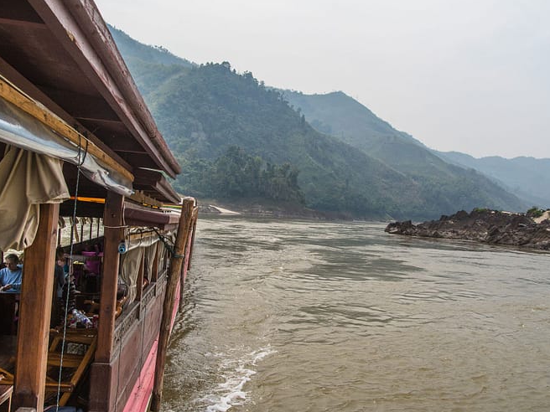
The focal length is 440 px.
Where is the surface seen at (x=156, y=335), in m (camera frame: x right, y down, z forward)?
(-2.37, 2.59, 8.89)

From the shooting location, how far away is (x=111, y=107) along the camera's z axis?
11.5 ft

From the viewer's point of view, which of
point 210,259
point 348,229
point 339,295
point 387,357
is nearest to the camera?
point 387,357

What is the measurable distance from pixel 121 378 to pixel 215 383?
348 cm

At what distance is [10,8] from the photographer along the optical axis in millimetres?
2243

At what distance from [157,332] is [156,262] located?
149 centimetres

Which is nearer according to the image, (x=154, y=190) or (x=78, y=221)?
(x=154, y=190)

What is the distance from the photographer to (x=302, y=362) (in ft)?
32.8

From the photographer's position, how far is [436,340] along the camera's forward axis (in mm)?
12151

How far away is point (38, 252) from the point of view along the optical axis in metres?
3.35

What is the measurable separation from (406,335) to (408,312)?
276cm

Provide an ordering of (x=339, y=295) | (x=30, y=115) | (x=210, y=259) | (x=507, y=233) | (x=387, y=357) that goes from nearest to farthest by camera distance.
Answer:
(x=30, y=115) → (x=387, y=357) → (x=339, y=295) → (x=210, y=259) → (x=507, y=233)

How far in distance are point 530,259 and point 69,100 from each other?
38342mm

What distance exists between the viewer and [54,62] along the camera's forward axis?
2.87 meters

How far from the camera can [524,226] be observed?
51672 mm

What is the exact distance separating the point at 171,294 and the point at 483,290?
56.7 ft

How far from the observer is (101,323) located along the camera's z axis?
4877 mm

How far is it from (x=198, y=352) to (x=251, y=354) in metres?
1.23

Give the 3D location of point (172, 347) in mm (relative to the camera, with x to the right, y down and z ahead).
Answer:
(-2379, 3296, 10310)

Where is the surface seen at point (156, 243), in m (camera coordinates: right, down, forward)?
(-2.19, 0.69, 8.23)

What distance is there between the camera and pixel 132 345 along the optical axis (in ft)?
19.9

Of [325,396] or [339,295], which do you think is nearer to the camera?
[325,396]

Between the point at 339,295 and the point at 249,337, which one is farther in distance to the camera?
the point at 339,295
